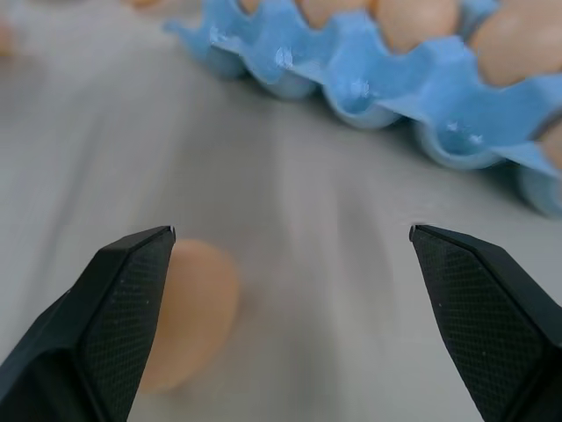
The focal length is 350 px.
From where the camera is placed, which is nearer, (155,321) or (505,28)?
(155,321)

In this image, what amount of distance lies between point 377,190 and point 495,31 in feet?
0.298

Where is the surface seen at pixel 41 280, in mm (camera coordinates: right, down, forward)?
(-103, 31, 151)

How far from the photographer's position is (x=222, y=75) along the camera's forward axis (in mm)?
230

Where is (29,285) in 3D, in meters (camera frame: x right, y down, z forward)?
(-0.108, 0.033, 0.150)

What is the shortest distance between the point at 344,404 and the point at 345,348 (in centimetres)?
1.9

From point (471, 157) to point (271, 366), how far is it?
127 mm

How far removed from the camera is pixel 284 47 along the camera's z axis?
191 mm

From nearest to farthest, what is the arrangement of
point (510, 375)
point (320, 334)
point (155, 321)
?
point (510, 375), point (155, 321), point (320, 334)

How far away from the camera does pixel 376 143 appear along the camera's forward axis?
193mm

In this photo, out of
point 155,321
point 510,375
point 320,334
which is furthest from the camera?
point 320,334

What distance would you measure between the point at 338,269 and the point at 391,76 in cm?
10.2

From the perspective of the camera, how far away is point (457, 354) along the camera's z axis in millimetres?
78

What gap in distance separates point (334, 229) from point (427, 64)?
8.7 cm

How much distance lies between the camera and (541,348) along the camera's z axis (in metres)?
0.056

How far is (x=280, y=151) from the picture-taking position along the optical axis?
19.3 centimetres

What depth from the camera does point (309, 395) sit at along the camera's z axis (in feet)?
0.390

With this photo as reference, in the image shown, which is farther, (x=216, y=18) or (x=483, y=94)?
(x=216, y=18)

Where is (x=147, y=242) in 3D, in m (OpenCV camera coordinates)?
(-0.031, 0.008, 0.083)

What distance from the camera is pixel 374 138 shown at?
0.196m

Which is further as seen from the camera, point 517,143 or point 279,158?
point 279,158

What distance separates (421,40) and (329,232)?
104 mm

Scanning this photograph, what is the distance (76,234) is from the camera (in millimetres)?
165
